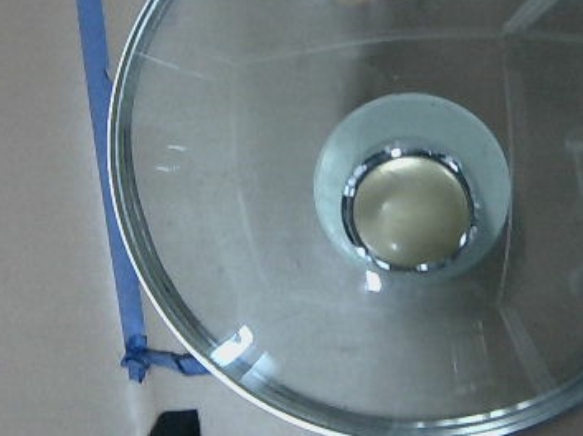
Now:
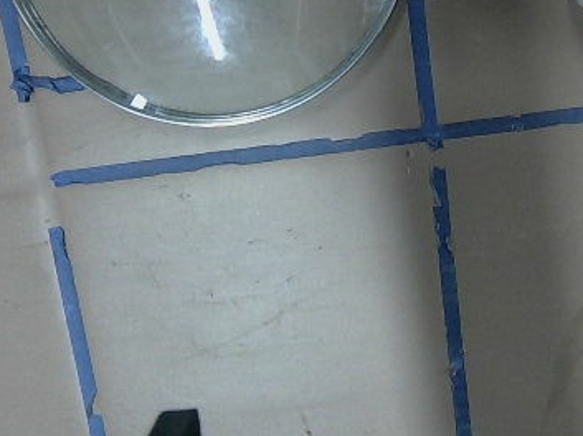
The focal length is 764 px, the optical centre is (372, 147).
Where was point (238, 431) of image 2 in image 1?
out of view
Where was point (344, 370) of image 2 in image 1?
out of view
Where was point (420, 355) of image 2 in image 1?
out of view
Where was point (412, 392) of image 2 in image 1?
out of view
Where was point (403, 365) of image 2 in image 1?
out of view
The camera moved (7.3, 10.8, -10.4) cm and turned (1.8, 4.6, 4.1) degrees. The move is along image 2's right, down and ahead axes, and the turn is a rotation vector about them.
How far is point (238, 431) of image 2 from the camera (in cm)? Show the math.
Same point in image 1: out of view, so can't triangulate
Depth ~ 50.3 cm
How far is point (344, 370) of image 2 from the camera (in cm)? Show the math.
Same point in image 1: out of view, so can't triangulate
Depth ~ 49.7 cm
